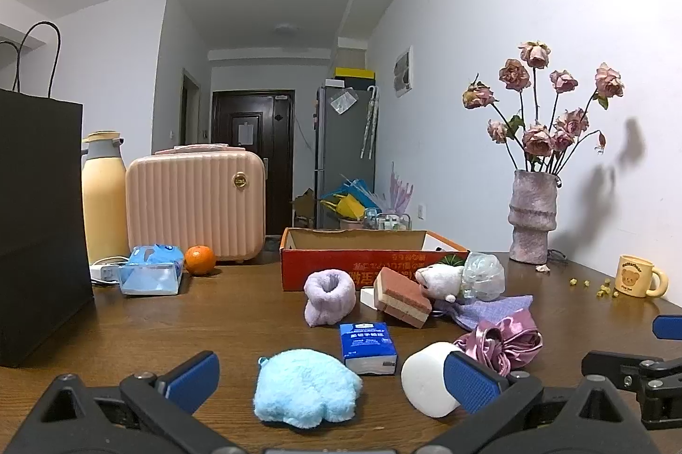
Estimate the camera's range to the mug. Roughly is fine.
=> Roughly 0.57 m from the viewpoint.
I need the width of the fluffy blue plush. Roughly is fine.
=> 0.08 m
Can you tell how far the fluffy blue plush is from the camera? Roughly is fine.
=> The depth is 0.27 m.
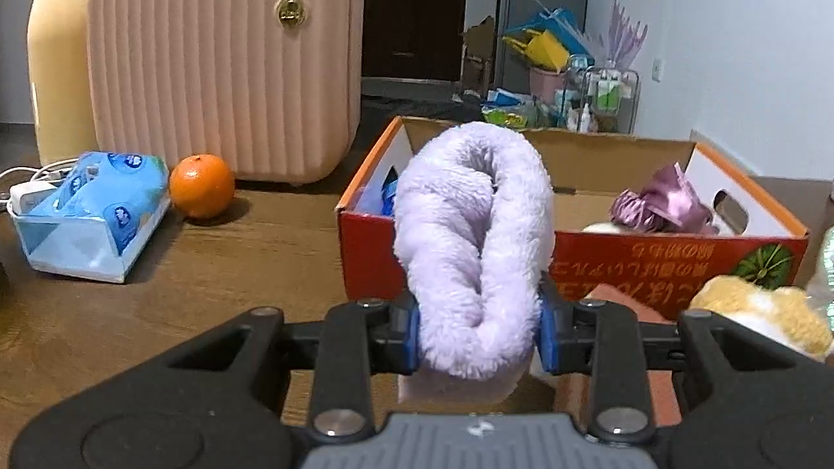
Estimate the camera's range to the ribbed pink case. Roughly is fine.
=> Roughly 0.40 m from the viewpoint.
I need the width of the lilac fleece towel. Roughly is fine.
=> 0.04 m
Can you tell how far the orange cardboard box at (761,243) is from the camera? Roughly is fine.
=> The depth is 0.29 m.
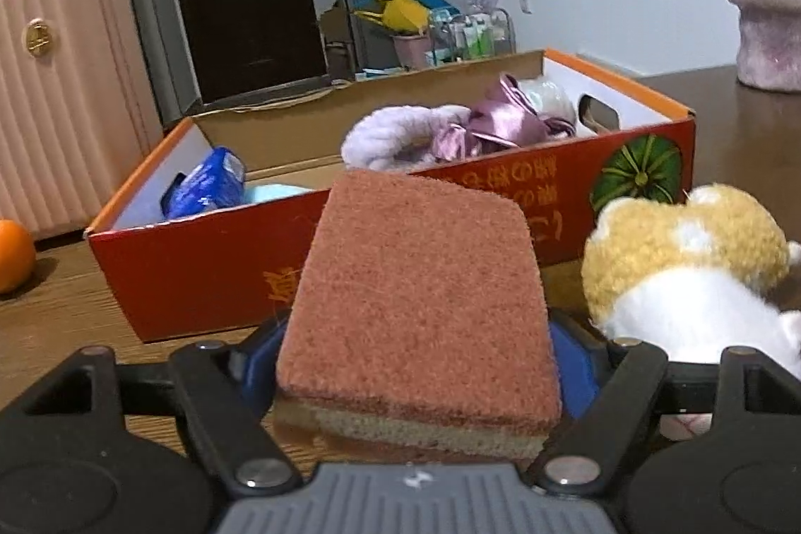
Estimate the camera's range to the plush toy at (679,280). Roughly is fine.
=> Roughly 0.17 m from the viewpoint.
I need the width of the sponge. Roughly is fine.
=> 0.07 m
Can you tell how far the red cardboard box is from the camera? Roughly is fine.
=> The depth is 0.24 m.
